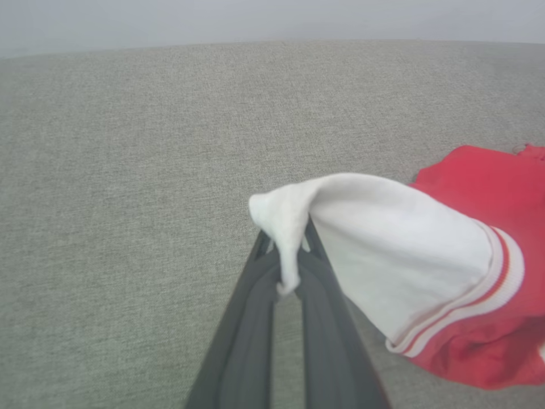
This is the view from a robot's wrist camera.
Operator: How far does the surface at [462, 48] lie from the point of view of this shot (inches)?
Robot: 13.0 inches.
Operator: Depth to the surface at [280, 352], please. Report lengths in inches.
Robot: 5.7 inches.
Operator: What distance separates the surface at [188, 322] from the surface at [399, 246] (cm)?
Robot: 11.5 centimeters.
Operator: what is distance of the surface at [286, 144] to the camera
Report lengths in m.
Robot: 0.216 meters.
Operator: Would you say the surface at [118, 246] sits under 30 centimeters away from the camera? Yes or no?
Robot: Yes.
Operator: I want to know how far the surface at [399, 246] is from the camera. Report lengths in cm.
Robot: 9.9 centimeters.
